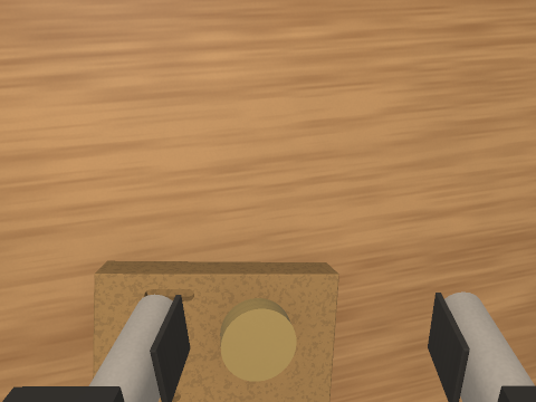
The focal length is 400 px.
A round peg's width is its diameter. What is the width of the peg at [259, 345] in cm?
2.7 cm
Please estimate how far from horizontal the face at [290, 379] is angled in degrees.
0 degrees
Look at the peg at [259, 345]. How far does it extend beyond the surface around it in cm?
1.1 cm
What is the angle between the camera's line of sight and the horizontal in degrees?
80 degrees
